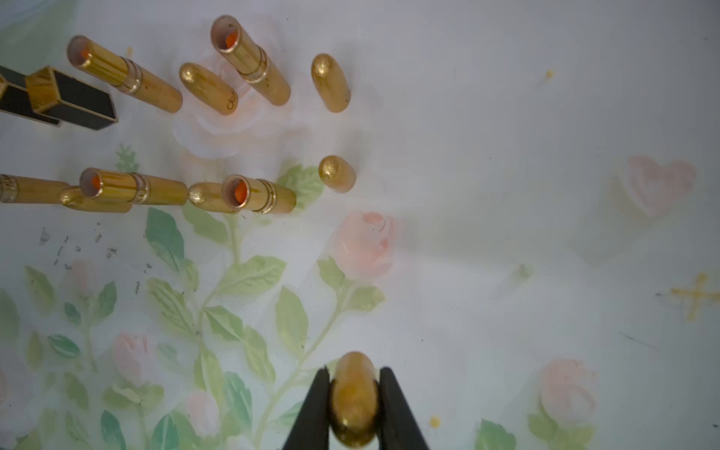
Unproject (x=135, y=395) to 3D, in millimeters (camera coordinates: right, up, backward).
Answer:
(-192, -132, -221)

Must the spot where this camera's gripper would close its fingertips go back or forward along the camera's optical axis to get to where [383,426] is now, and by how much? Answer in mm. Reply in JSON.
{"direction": "back", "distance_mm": 18}

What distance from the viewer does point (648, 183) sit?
15.1cm

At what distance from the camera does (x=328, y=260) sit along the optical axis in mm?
185

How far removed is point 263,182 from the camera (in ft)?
0.477

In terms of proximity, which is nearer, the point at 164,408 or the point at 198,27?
the point at 198,27

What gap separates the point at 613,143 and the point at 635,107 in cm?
2.1

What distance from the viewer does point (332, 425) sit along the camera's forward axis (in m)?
0.079

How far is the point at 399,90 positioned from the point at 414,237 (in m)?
0.093

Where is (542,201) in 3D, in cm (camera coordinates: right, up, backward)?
(12.0, 2.0, -16.0)

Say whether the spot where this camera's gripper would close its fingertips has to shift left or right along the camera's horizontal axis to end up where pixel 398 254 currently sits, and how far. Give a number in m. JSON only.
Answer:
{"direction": "right", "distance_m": 0.031}

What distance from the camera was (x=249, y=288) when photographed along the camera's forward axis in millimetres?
196

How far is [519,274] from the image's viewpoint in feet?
0.542

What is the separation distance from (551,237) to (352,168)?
0.134m

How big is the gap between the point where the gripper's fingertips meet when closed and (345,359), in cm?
1.1

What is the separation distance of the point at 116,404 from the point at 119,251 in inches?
5.15

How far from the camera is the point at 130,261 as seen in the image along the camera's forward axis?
0.695 ft

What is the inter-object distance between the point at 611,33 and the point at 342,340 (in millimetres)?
246

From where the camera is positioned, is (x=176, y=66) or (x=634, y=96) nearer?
(x=634, y=96)

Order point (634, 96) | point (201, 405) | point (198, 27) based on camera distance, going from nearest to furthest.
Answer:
point (634, 96)
point (198, 27)
point (201, 405)

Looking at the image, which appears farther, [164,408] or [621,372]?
[164,408]

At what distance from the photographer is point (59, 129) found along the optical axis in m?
0.214

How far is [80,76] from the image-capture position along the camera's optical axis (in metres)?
0.207

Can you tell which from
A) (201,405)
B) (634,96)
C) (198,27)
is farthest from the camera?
(201,405)

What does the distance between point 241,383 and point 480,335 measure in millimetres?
186

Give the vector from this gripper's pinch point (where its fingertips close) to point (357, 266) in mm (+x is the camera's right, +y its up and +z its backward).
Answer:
(3, 30, -86)

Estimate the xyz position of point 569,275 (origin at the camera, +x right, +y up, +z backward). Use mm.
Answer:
(138, -24, -161)
